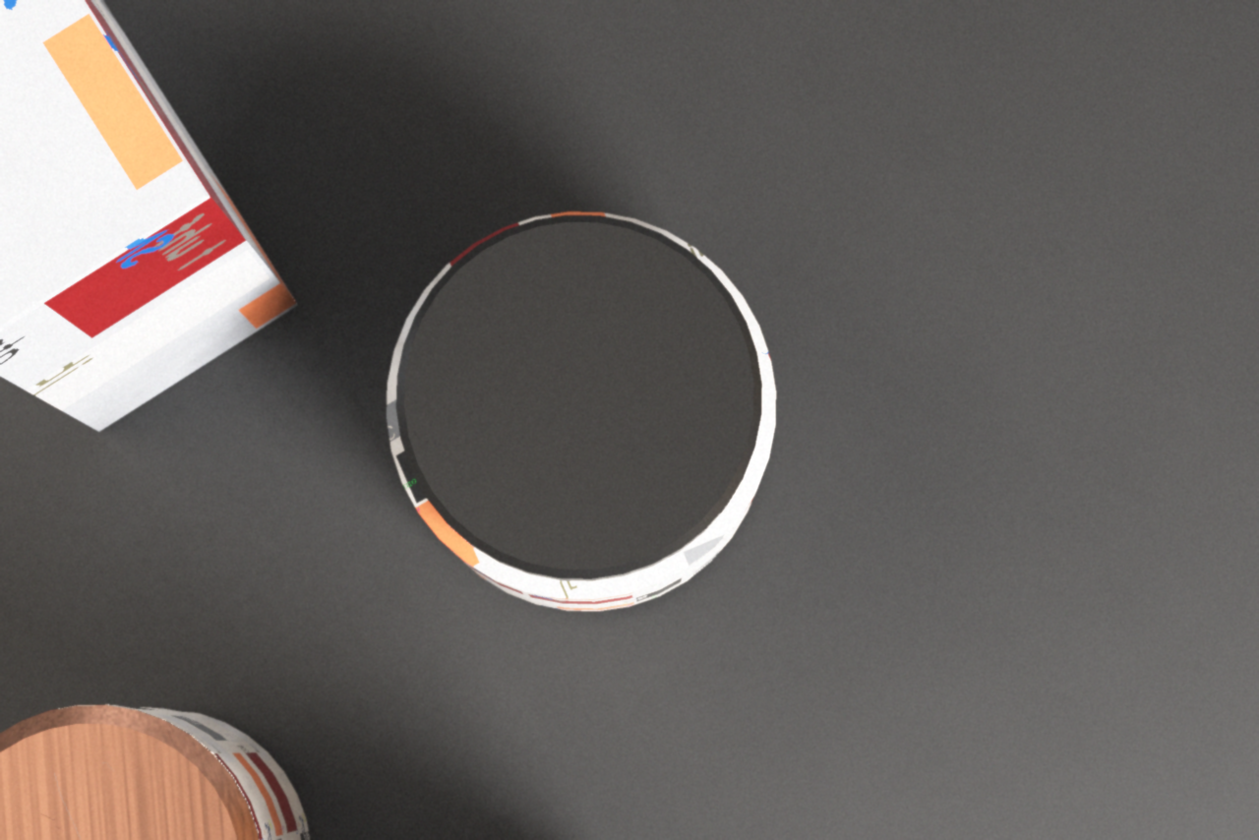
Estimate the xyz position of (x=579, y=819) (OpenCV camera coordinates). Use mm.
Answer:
(-12, 99, 811)

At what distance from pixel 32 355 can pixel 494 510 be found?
10.6 cm

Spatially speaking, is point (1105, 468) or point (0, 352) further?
point (1105, 468)

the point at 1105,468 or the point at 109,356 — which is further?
the point at 1105,468

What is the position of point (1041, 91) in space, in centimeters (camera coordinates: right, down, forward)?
(10.4, -8.3, 82.8)

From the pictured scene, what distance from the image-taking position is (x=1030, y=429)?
0.820 meters

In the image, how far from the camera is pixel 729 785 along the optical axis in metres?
0.812

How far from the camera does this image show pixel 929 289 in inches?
32.42

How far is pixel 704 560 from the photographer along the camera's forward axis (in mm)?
776

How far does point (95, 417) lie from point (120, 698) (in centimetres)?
7.1

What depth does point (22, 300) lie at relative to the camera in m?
0.658

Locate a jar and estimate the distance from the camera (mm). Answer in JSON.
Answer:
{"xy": [581, 409], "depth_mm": 726}

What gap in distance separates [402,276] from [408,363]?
10.1 centimetres

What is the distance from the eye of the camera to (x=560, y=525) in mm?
723

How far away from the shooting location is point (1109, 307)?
32.39 inches

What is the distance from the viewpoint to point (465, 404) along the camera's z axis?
0.726 meters

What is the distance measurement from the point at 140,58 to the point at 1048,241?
23.4cm

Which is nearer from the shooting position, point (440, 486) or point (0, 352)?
point (0, 352)
